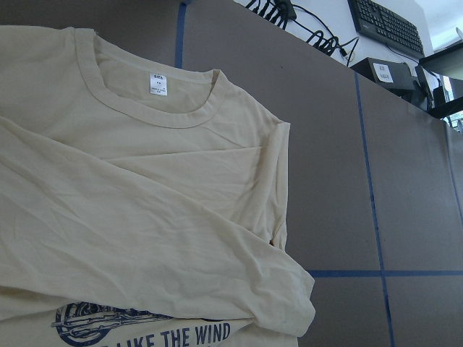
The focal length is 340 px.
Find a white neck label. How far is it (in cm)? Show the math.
Position in the image: (158, 84)
Endpoints: (158, 74), (158, 95)
Span in pixels = 95 − 74 = 21 px
True span ≈ 2.5 cm
Depth = focal length × true span / span in pixels = 340 × 2.5 / 21 = 40.5 cm
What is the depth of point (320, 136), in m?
0.562
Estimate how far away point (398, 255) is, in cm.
61.5
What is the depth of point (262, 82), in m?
0.507
